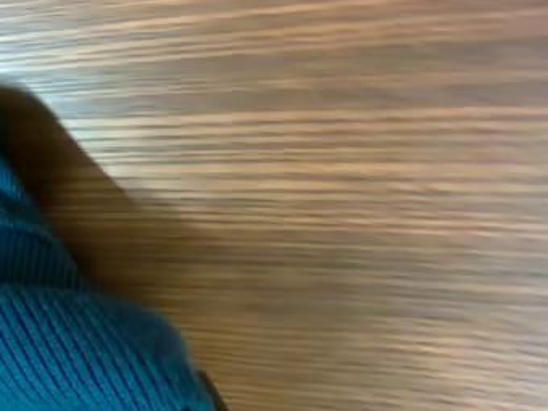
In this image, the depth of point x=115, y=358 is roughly 8.2 centimetres.
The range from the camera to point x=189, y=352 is 13.7 centimetres.
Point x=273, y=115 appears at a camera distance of 12.9 centimetres.
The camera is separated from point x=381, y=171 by 12.8 centimetres.
